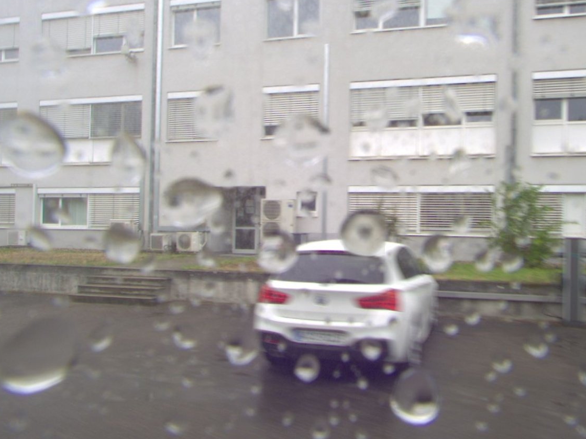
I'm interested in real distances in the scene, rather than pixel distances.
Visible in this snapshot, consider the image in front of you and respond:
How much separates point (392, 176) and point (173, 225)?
7.47 meters

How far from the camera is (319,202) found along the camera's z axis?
16.0 m

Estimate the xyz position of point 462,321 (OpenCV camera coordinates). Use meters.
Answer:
(3.03, 1.74, 8.97)

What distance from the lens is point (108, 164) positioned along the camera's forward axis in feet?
60.5

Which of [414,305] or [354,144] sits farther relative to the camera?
[354,144]

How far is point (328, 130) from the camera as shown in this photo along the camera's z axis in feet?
52.1

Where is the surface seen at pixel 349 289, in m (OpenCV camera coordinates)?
(0.57, 0.68, 5.16)

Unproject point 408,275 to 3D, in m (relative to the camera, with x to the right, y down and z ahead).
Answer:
(1.37, 0.64, 6.01)

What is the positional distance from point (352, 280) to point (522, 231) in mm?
8602

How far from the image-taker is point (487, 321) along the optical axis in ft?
29.4

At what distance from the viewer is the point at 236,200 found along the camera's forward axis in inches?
736

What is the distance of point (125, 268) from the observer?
1167cm

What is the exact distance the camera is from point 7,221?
1989 cm

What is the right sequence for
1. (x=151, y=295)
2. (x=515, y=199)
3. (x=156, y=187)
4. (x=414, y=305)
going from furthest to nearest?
(x=156, y=187), (x=515, y=199), (x=151, y=295), (x=414, y=305)

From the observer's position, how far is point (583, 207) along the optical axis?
13.8 m

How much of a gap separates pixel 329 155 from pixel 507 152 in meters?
5.21

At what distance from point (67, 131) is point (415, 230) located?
42.3 feet

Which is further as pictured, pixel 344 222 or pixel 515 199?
pixel 344 222

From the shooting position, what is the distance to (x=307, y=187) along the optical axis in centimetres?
1613

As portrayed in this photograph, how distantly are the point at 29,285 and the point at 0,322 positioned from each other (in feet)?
13.9

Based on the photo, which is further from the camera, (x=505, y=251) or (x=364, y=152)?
(x=364, y=152)

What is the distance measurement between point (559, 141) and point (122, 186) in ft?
46.2

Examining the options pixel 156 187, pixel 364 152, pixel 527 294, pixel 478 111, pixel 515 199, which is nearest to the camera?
pixel 527 294
